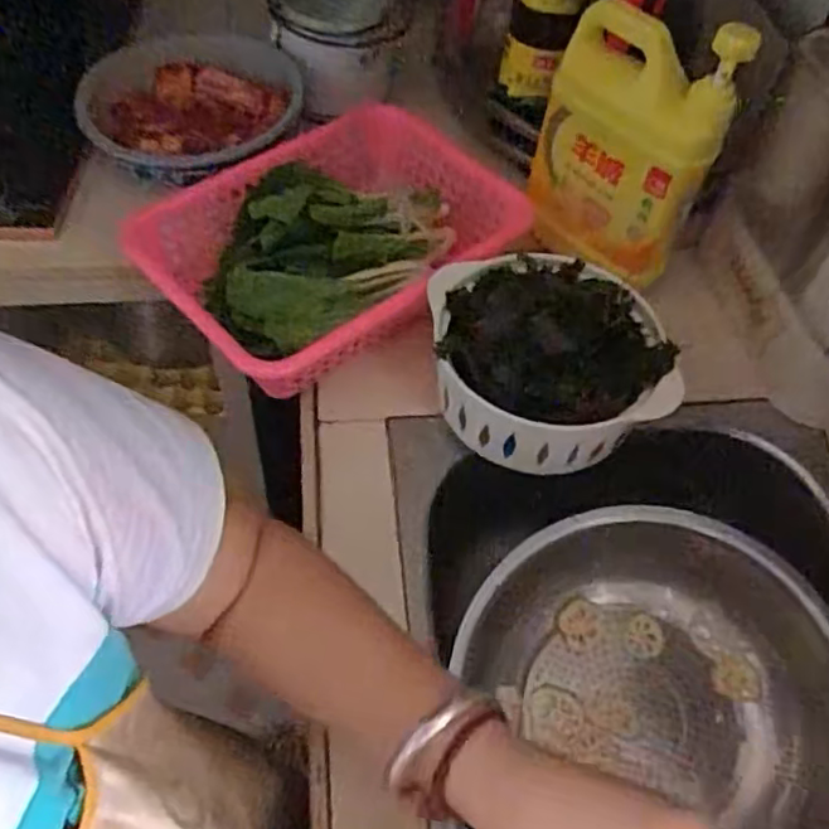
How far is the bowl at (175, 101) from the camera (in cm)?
77.6
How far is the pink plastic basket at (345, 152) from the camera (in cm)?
68.2
